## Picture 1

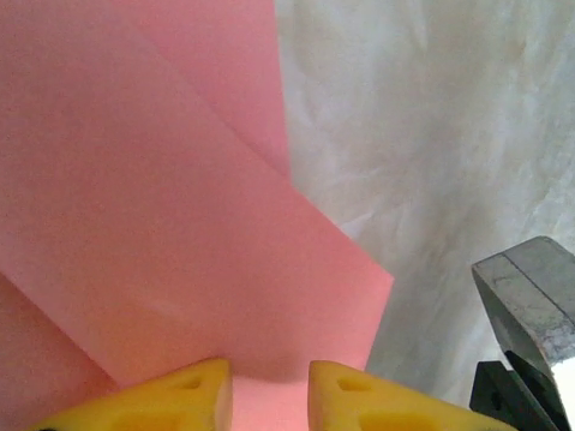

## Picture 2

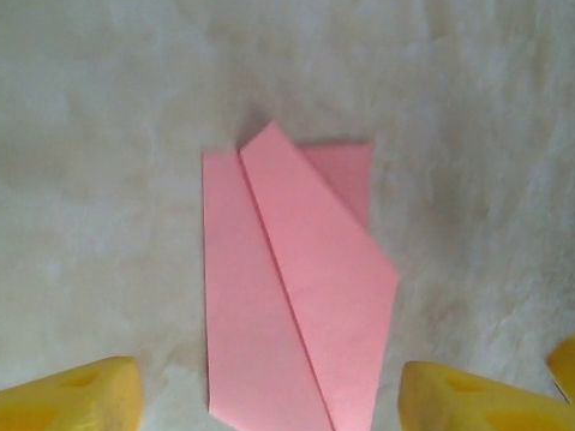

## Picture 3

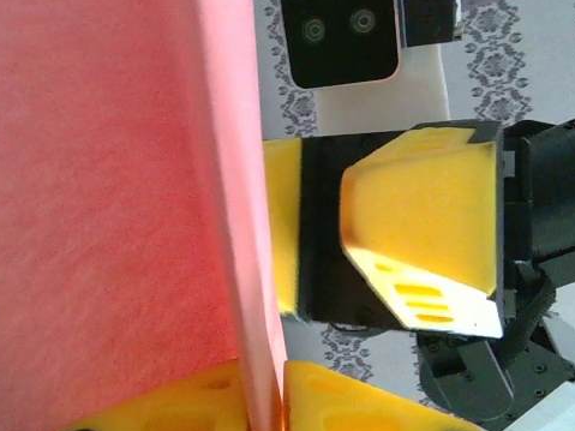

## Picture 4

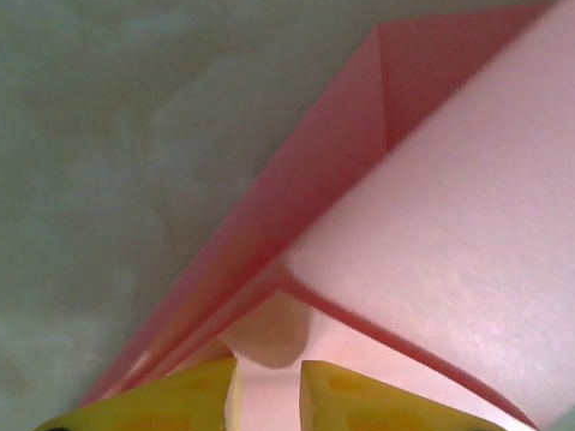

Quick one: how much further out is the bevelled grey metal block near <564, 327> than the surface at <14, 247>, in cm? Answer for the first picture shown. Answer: 4.5 cm
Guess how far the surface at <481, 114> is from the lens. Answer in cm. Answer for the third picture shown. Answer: 64.6 cm
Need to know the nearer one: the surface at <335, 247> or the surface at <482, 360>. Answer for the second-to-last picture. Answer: the surface at <335, 247>
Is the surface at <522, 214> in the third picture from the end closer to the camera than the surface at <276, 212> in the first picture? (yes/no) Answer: no
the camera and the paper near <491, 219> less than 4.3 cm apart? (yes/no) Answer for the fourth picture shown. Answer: no
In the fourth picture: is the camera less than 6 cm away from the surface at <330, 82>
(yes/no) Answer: no
